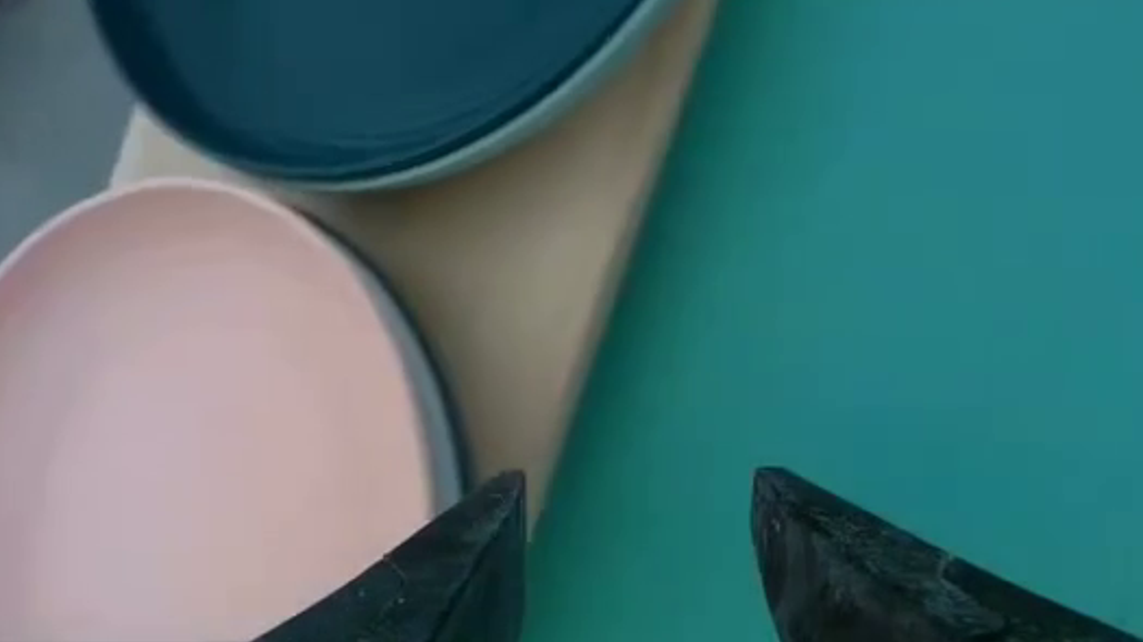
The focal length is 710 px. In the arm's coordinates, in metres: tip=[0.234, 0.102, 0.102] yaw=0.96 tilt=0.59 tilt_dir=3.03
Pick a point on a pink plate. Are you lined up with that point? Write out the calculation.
Pink plate: at (162, 468)
Where the gripper would land: (729, 506)
Gap right in the image ≈ -0.178 m
Gap up in the image ≈ 0.012 m
Image right, in the arm's axes = (cos(yaw), sin(yaw)) = (cos(0.96), sin(0.96)) = (0.574, 0.819)
Image up, in the arm's axes = (-sin(yaw), cos(yaw)) = (-0.819, 0.574)
Move = gap right × image right + gap up × image up = -0.178 × (0.574, 0.819) + 0.012 × (-0.819, 0.574) = (-0.112, -0.139) m
Goal = tip + move = (0.234, 0.102) + (-0.112, -0.139) = (0.122, -0.037) m
Distance to move = √((-0.112)² + (-0.139)²) = 0.179 m
Lined up (within 0.02 m)? 0.179 ≥ 0.02, so no
